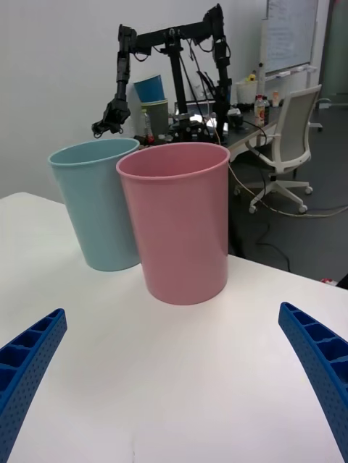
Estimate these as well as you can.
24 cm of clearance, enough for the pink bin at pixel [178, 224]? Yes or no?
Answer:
Yes
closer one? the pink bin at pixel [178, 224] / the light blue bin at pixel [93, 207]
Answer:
Looks like the pink bin.
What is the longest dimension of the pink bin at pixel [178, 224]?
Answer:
Roughly 26.5 cm.
